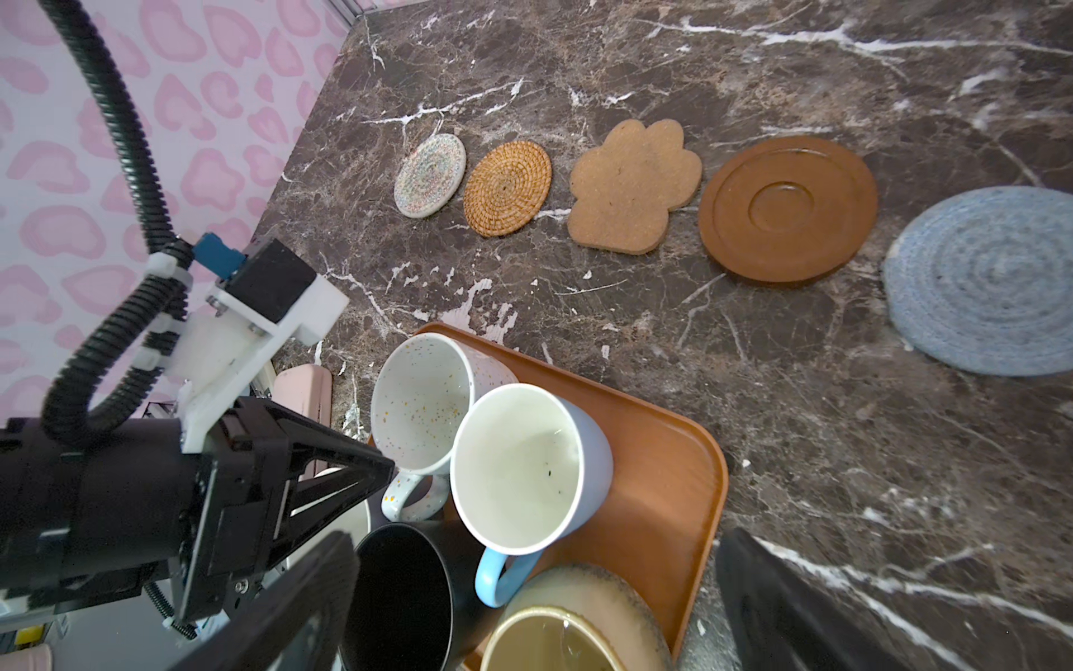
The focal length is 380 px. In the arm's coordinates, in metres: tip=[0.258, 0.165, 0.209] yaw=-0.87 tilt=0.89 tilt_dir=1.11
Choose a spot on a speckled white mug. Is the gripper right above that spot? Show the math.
Speckled white mug: at (433, 378)
Where the gripper would land: (653, 499)
Error right in the picture ≈ -0.147 m
Error up in the picture ≈ 0.082 m
Picture right, in the arm's axes = (cos(yaw), sin(yaw)) = (cos(-0.87), sin(-0.87)) = (0.645, -0.764)
Picture up, in the arm's axes = (-sin(yaw), cos(yaw)) = (0.764, 0.645)
Move = error right * picture right + error up * picture up = -0.147 * (0.645, -0.764) + 0.082 * (0.764, 0.645) = (-0.032, 0.165) m
New position = tip + move = (0.258, 0.165) + (-0.032, 0.165) = (0.226, 0.330) m
Distance to move = sqrt((-0.032)^2 + 0.165^2) = 0.168 m
Lined up (within 0.02 m)? 0.168 >= 0.02, so no
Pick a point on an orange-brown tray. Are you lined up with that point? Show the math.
Orange-brown tray: at (646, 537)
Where the gripper would land: (653, 499)
Error right in the picture ≈ -0.007 m
Error up in the picture ≈ -0.023 m
Picture right, in the arm's axes = (cos(yaw), sin(yaw)) = (cos(-0.87), sin(-0.87)) = (0.645, -0.764)
Picture up, in the arm's axes = (-sin(yaw), cos(yaw)) = (0.764, 0.645)
Move = error right * picture right + error up * picture up = -0.007 * (0.645, -0.764) + (-0.023) * (0.764, 0.645) = (-0.022, -0.009) m
New position = tip + move = (0.258, 0.165) + (-0.022, -0.009) = (0.236, 0.156) m
Distance to move = sqrt((-0.022)^2 + (-0.009)^2) = 0.024 m
Lined up (within 0.02 m)? 0.024 >= 0.02, so no
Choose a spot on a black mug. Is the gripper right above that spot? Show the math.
Black mug: at (419, 620)
Where the gripper would land: (653, 499)
Error right in the picture ≈ -0.154 m
Error up in the picture ≈ -0.072 m
Picture right, in the arm's axes = (cos(yaw), sin(yaw)) = (cos(-0.87), sin(-0.87)) = (0.645, -0.764)
Picture up, in the arm's axes = (-sin(yaw), cos(yaw)) = (0.764, 0.645)
Move = error right * picture right + error up * picture up = -0.154 * (0.645, -0.764) + (-0.072) * (0.764, 0.645) = (-0.154, 0.071) m
New position = tip + move = (0.258, 0.165) + (-0.154, 0.071) = (0.104, 0.236) m
Distance to move = sqrt((-0.154)^2 + 0.071^2) = 0.170 m
Lined up (within 0.02 m)? 0.170 >= 0.02, so no
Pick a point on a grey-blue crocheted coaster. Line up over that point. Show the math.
Grey-blue crocheted coaster: at (978, 269)
Where the gripper would land: (653, 499)
Error right in the picture ≈ 0.198 m
Error up in the picture ≈ 0.121 m
Picture right, in the arm's axes = (cos(yaw), sin(yaw)) = (cos(-0.87), sin(-0.87)) = (0.645, -0.764)
Picture up, in the arm's axes = (-sin(yaw), cos(yaw)) = (0.764, 0.645)
Move = error right * picture right + error up * picture up = 0.198 * (0.645, -0.764) + 0.121 * (0.764, 0.645) = (0.220, -0.073) m
New position = tip + move = (0.258, 0.165) + (0.220, -0.073) = (0.478, 0.092) m
Distance to move = sqrt(0.220^2 + (-0.073)^2) = 0.232 m
Lined up before the move (within 0.02 m)? 0.232 >= 0.02, so no
